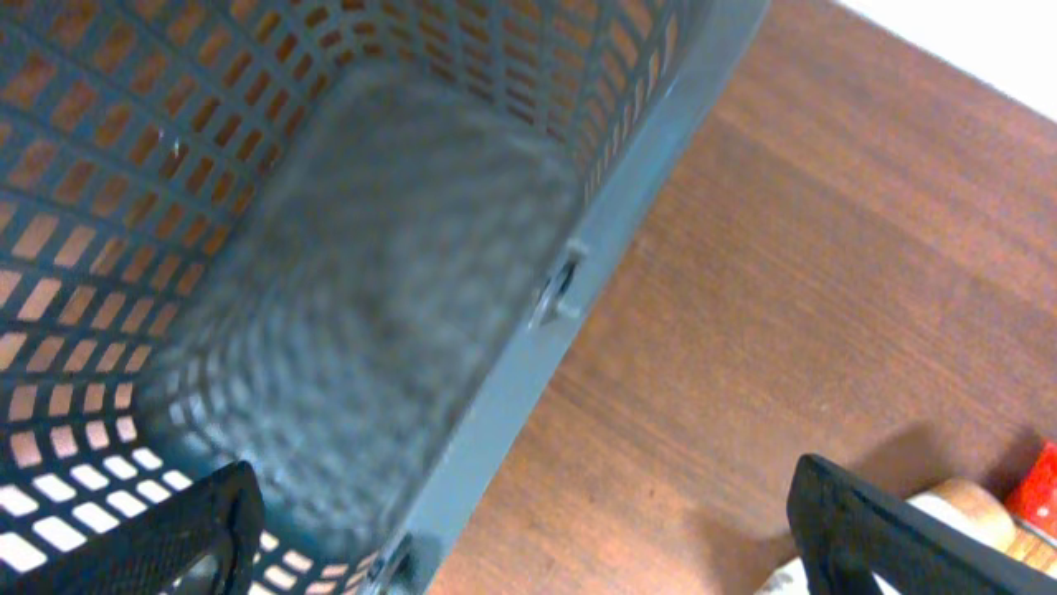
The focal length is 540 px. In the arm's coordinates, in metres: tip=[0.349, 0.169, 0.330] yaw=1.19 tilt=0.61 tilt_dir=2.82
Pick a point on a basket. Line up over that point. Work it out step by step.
Basket: pixel (327, 187)
Spot straight below the gripper: (548, 407)
Gap right in the picture ≈ -0.176 m
Gap up in the picture ≈ 0.171 m
Picture right, in the arm's axes = (cos(yaw), sin(yaw)) = (cos(1.19), sin(1.19)) = (0.372, 0.928)
Picture up, in the arm's axes = (-sin(yaw), cos(yaw)) = (-0.928, 0.372)
Move = gap right × picture right + gap up × picture up = -0.176 × (0.372, 0.928) + 0.171 × (-0.928, 0.372) = (-0.224, -0.100) m
Goal = tip + move = (0.349, 0.169) + (-0.224, -0.100) = (0.125, 0.069) m
Length of the move = √((-0.224)² + (-0.100)²) = 0.245 m
Lined up already (within 0.02 m)? 0.245 ≥ 0.02, so no
